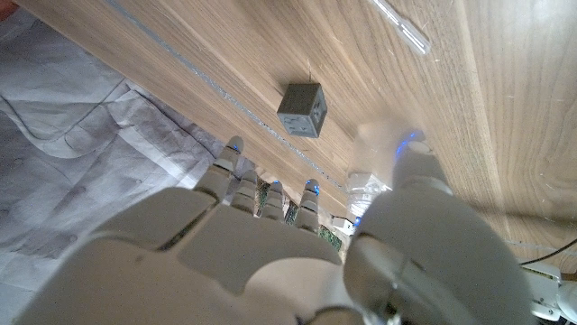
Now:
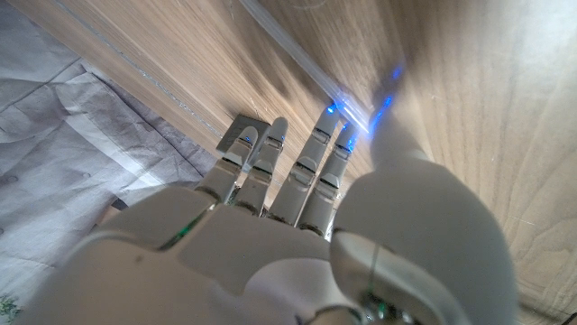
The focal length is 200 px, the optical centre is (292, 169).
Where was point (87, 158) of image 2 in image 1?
[138, 165]
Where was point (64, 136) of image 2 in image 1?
[118, 148]
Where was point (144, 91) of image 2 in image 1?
[186, 95]
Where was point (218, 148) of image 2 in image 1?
[279, 111]
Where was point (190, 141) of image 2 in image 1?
[220, 143]
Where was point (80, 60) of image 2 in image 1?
[125, 80]
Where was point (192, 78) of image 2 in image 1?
[251, 57]
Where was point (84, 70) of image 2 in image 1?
[128, 88]
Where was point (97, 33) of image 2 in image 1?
[161, 41]
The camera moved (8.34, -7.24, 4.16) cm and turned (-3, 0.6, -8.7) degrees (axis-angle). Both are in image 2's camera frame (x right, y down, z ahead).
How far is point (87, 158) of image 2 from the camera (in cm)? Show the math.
In image 1: (138, 165)
Lens distortion: small
Corrected for the turn = (138, 165) rotated by (3, -0.6, 8.7) degrees = (137, 131)
Parallax in x = 137 - 87 = 50 px
Pixels from centre = 137 - 292 = -155 px
Depth = (focal length · move right - pixels from centre · move ahead) / parallax = (200 · 8.34 - (-155) · 4.16) / 50 = (1668 - (-644.8)) / 50 = 2312.8 / 50 = 46.3 cm
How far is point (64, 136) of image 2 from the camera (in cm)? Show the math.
In image 1: (118, 148)
Lens distortion: small
Corrected for the turn = (118, 148) rotated by (3, -0.6, 8.7) degrees = (119, 110)
Parallax in x = 119 - 64 = 55 px
Pixels from centre = 119 - 292 = -173 px
Depth = (focal length · move right - pixels from centre · move ahead) / parallax = (200 · 8.34 - (-173) · 4.16) / 55 = (1668 - (-719.68)) / 55 = 2387.68 / 55 = 43.4 cm
